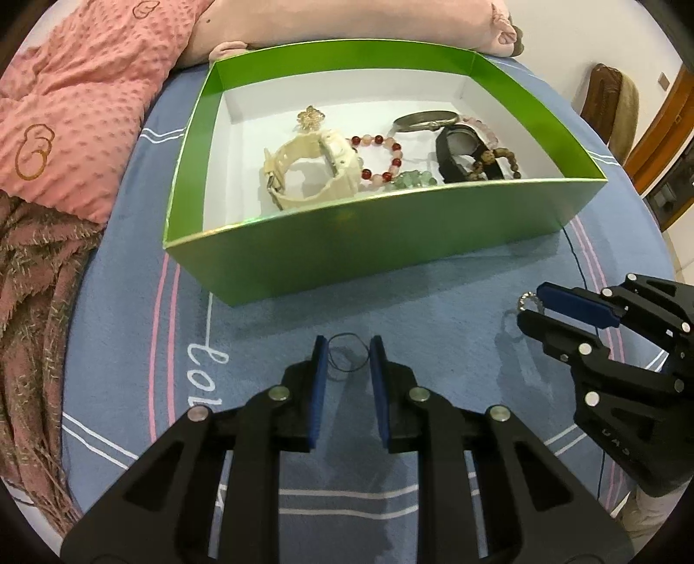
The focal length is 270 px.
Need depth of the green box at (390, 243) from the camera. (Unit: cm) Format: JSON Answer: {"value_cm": 13}
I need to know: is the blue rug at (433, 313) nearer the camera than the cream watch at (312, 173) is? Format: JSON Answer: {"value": true}
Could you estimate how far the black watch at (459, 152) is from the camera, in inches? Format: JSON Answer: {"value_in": 8}
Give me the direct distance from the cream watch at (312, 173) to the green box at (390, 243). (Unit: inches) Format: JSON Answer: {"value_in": 4}
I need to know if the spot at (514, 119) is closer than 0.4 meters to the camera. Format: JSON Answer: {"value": true}
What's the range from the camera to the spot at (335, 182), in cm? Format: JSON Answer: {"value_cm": 14}
